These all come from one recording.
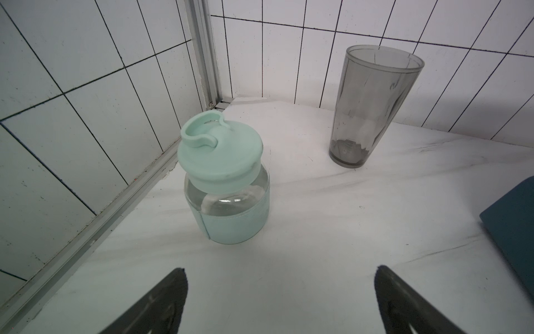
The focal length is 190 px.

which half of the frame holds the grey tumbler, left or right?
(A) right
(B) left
A
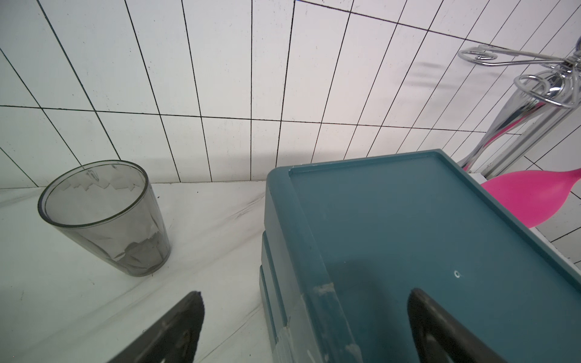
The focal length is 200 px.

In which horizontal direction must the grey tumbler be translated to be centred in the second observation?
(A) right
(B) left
A
